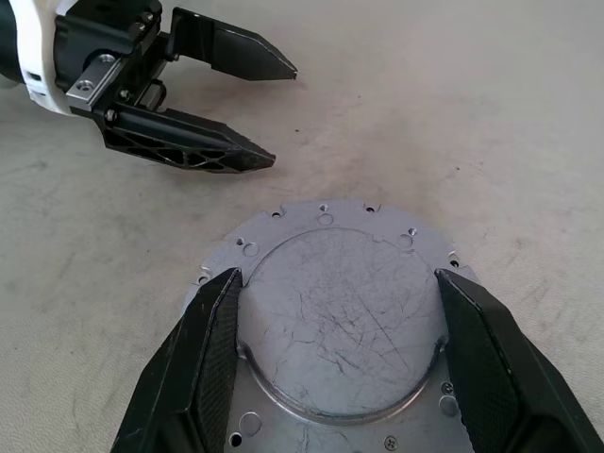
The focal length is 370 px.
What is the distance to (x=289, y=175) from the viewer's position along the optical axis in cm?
18.6

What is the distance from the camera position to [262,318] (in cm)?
10.1

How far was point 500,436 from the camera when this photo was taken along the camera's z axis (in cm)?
6.7

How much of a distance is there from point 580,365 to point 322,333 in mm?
96

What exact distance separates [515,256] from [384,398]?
0.100 metres

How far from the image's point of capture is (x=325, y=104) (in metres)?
0.220

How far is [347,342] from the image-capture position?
95 mm

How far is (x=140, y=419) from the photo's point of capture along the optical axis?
0.061m

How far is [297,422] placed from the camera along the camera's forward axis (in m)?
0.086

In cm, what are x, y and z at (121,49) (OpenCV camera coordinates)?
(-7.1, -7.1, 14.7)

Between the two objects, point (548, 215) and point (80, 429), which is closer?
point (80, 429)

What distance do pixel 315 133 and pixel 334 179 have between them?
3.6cm

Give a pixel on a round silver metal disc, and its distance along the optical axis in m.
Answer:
(340, 310), 0.100 m

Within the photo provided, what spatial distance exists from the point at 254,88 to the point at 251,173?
0.074m

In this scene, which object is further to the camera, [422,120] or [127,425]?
[422,120]

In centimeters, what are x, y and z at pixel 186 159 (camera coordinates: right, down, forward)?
(-4.8, -2.9, 16.1)

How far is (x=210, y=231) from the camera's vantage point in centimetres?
16.5

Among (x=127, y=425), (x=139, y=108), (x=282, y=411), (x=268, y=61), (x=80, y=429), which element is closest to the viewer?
(x=127, y=425)
